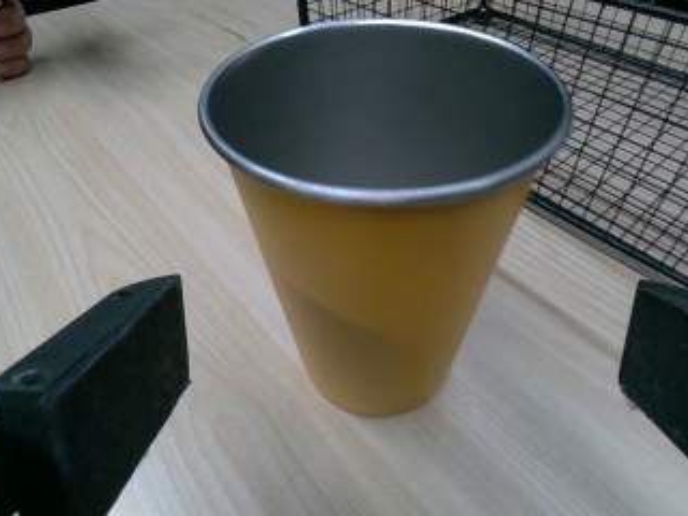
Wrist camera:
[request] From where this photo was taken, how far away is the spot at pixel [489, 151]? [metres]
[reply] 0.139 metres, roughly.
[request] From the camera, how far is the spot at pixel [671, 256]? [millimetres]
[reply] Approximately 219 millimetres.
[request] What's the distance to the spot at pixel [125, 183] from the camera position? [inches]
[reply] Estimated at 10.8 inches.
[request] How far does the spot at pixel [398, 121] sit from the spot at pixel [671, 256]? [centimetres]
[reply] They're about 16.0 centimetres apart.
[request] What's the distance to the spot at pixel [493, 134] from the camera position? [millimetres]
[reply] Somewhere near 135 millimetres.
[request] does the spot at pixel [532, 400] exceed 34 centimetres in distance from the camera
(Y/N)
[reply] N
